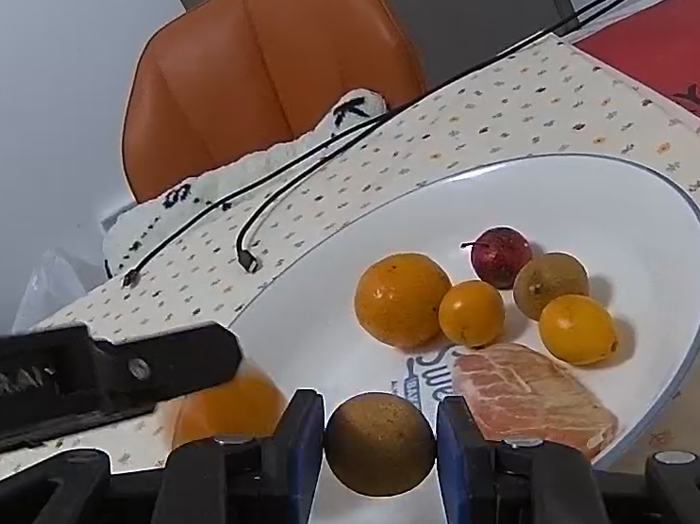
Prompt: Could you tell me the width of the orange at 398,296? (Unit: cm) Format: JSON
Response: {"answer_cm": 3.4}

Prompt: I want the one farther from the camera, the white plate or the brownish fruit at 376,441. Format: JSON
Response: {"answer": "white plate"}

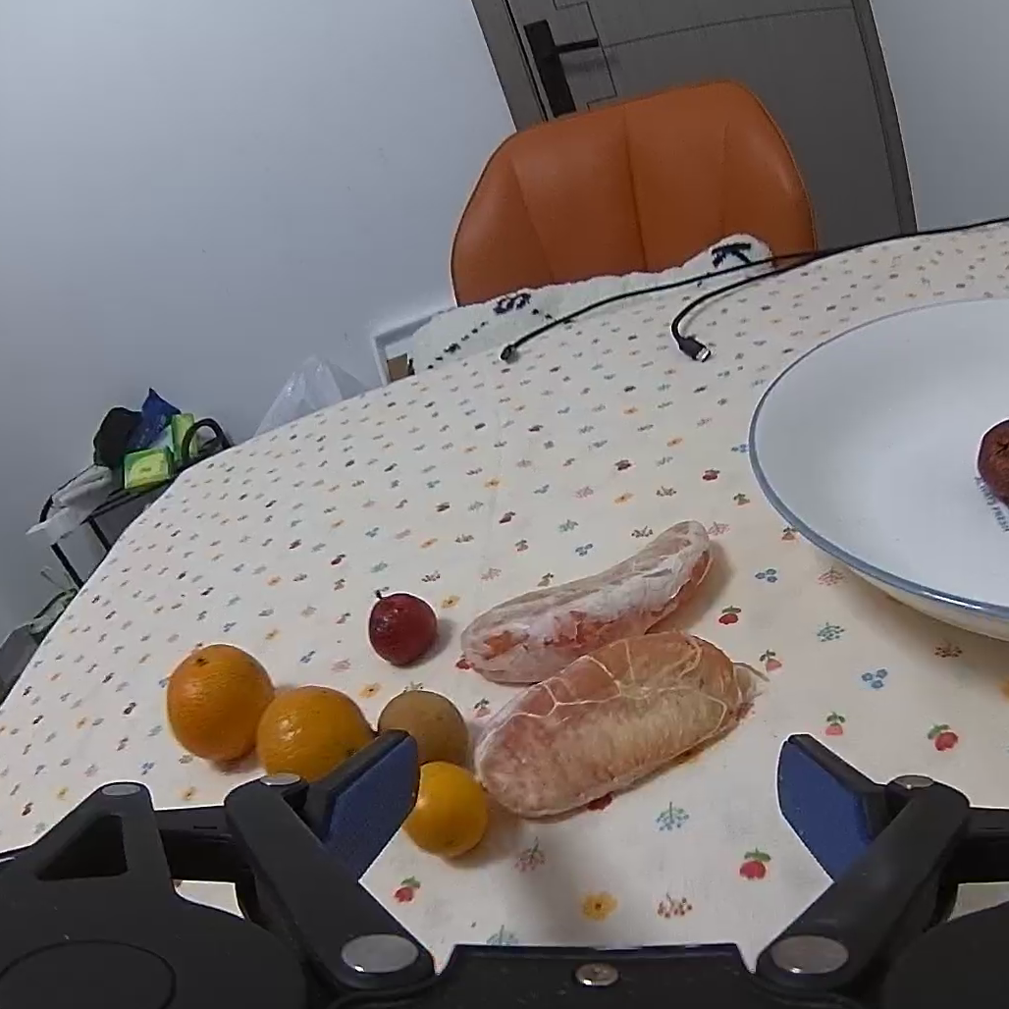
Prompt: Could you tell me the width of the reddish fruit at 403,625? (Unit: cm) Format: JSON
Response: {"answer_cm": 2.4}

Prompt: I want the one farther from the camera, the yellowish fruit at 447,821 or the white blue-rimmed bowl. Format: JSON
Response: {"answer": "white blue-rimmed bowl"}

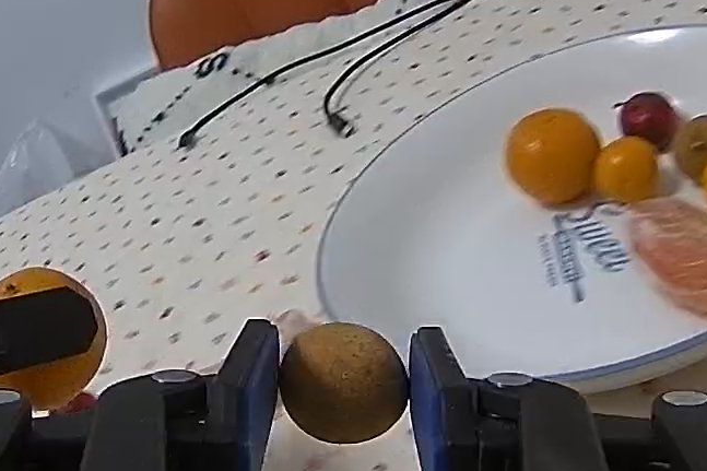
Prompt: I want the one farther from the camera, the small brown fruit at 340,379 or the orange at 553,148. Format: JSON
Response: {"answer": "orange"}

